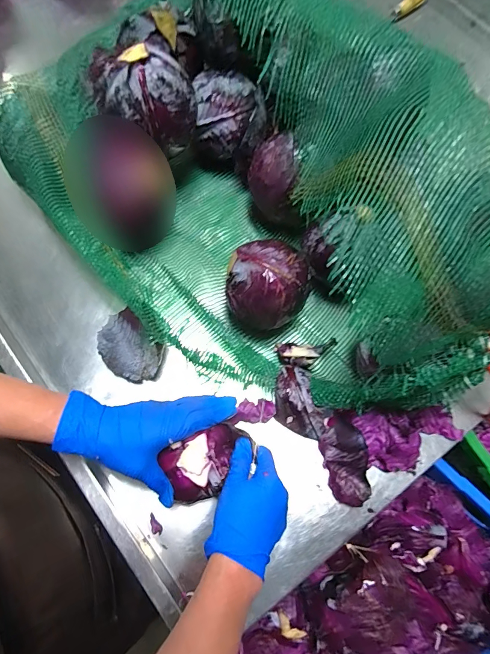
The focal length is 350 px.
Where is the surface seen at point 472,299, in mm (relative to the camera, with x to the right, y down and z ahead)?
(281, -27, 456)

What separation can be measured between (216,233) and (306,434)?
0.35 meters

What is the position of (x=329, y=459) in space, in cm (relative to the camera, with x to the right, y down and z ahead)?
(11.5, 18.7, 46.0)

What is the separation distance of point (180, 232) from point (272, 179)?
0.540ft

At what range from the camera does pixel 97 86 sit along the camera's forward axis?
515 millimetres

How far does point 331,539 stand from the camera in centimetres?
42.6

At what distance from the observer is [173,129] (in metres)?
0.53

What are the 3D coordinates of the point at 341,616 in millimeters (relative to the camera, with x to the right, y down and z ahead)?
(151, 454, 483)

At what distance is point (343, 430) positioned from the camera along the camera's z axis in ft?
1.52

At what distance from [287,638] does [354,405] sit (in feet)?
1.56

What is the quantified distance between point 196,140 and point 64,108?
18.6 cm

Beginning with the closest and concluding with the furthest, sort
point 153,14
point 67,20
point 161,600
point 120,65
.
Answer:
point 161,600 → point 120,65 → point 153,14 → point 67,20

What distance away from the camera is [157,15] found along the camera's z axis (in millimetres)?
574

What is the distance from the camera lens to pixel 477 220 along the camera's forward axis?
1.530 ft

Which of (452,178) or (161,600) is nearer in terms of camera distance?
(161,600)

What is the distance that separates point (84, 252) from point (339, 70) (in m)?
0.38

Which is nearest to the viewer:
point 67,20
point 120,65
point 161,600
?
point 161,600

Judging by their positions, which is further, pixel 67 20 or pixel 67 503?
pixel 67 20

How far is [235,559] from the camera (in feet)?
0.93

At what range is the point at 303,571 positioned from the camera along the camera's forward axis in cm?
41.1

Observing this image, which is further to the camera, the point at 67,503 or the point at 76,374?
the point at 76,374

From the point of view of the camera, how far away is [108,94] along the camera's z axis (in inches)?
19.22

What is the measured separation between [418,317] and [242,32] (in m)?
0.43
